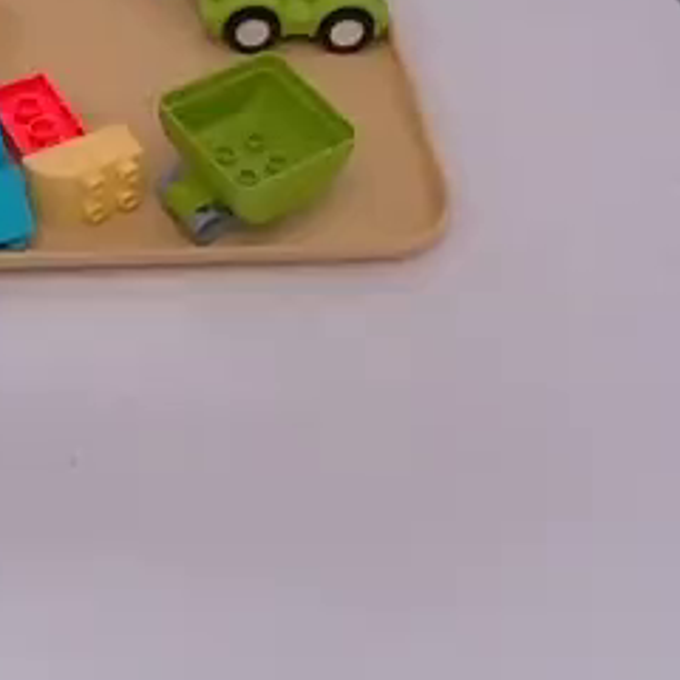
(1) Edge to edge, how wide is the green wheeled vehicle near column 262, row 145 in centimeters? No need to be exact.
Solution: 8
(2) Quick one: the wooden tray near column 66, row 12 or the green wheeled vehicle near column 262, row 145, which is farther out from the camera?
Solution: wooden tray
